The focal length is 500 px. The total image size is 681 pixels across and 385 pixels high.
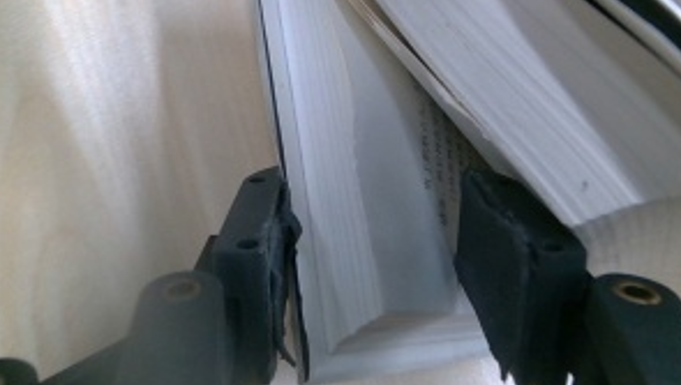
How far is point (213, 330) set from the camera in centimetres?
6.1

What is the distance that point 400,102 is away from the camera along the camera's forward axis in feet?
0.347

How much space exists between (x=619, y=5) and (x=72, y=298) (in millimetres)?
125

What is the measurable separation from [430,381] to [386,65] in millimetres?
106

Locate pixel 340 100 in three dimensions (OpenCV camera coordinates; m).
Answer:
(0.000, -0.018, 0.099)

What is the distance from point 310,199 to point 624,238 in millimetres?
55

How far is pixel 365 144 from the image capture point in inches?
3.87

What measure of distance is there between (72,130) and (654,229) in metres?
0.134

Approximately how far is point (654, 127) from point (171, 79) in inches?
4.99

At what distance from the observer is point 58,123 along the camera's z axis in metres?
0.129

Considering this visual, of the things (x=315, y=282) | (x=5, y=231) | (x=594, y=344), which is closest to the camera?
(x=594, y=344)

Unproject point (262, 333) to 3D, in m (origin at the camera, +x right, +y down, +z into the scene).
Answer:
(-0.011, 0.020, 0.072)

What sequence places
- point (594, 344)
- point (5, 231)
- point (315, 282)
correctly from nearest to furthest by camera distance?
point (594, 344) → point (315, 282) → point (5, 231)

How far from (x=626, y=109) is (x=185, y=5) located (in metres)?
0.137

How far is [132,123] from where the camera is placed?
0.140m

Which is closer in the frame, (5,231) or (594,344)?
(594,344)

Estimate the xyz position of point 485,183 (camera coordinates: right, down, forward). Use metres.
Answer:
(0.026, -0.002, 0.091)

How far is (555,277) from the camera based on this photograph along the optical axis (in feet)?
0.235

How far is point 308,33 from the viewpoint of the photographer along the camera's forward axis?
0.101 m

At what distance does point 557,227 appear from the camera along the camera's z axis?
0.078 meters

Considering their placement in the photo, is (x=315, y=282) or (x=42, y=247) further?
(x=42, y=247)

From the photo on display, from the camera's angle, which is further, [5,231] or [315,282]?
[5,231]

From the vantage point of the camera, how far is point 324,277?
0.088 metres
